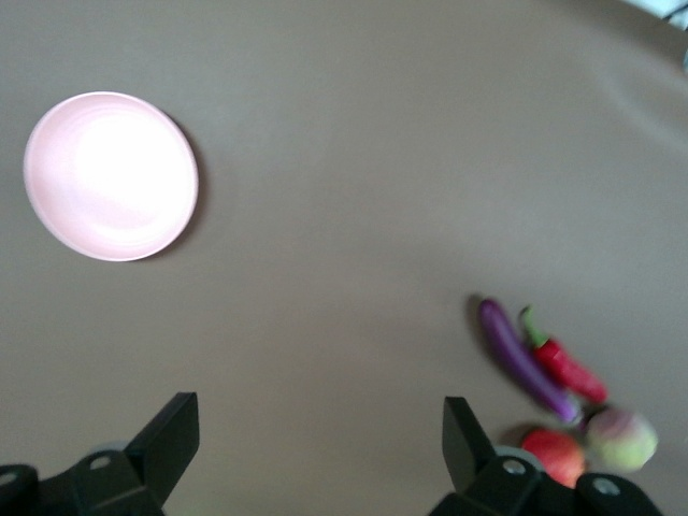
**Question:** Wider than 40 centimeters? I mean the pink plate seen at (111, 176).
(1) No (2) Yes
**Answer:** 1

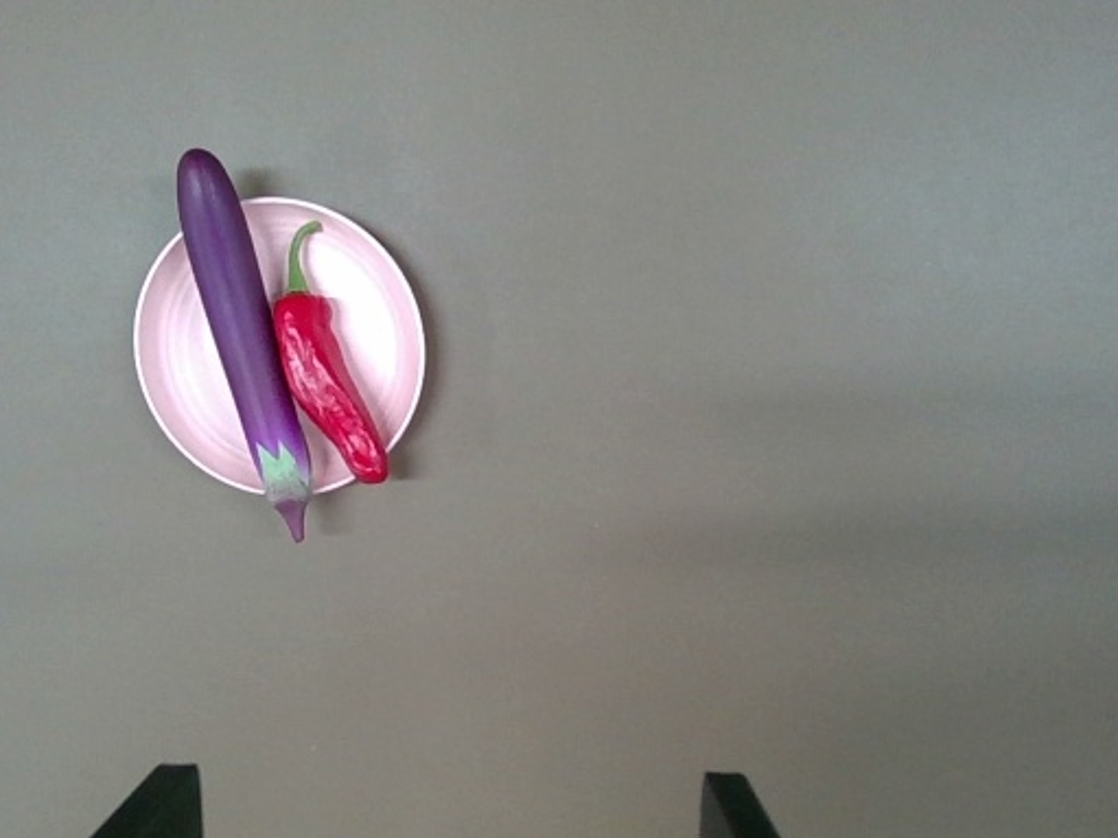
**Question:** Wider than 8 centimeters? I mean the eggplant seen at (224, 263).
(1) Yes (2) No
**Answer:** 2

